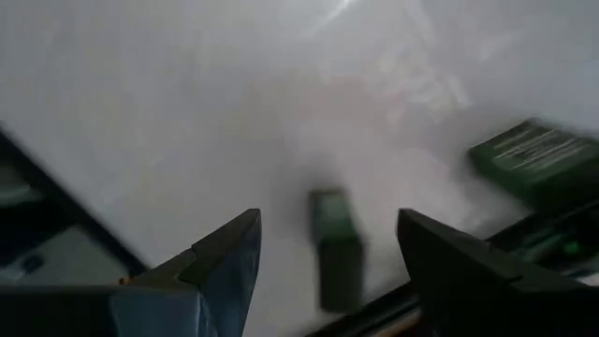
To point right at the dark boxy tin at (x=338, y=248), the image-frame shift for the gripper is down.
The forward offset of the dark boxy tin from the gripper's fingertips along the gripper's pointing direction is 6.2 cm.
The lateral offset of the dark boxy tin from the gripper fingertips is 1.1 cm right.
